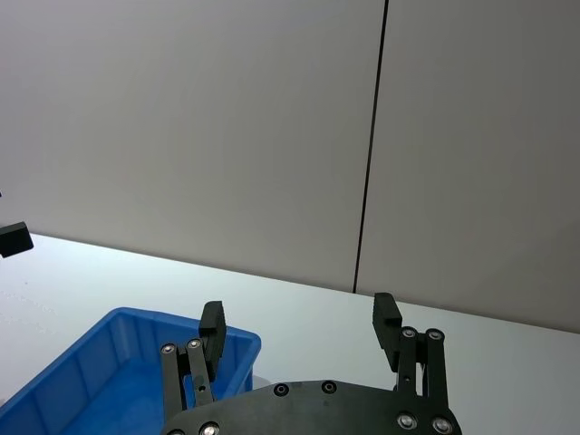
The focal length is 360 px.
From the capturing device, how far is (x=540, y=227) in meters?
0.458

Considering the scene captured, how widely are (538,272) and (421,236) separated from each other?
0.522 ft

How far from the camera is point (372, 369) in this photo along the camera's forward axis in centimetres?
42.3

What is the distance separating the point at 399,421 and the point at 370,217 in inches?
16.99

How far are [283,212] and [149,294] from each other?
24.3 centimetres

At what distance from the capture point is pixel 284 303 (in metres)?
0.539

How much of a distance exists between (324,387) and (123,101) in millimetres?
571

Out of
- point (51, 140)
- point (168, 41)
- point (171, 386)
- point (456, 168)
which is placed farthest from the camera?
point (51, 140)

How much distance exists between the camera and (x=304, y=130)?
1.641ft

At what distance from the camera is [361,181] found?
0.505 m

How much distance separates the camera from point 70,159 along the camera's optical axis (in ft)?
2.067

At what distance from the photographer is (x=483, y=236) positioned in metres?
0.484

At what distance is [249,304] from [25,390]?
0.287 meters

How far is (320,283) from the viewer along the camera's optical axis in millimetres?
586

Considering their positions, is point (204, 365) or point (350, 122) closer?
point (204, 365)

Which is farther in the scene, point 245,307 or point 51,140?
point 51,140

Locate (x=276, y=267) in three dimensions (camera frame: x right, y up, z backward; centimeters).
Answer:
(-1.9, -8.3, -59.8)

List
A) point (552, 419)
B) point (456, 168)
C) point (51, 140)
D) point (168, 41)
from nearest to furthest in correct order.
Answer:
point (552, 419)
point (456, 168)
point (168, 41)
point (51, 140)

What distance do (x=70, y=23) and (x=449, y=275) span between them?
0.679 m

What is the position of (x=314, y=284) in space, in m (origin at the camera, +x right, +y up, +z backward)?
(0.044, -0.109, -0.590)

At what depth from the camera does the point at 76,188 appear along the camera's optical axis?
651 millimetres

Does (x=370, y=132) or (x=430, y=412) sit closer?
(x=430, y=412)

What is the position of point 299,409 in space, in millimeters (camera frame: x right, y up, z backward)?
(3, -58, -108)
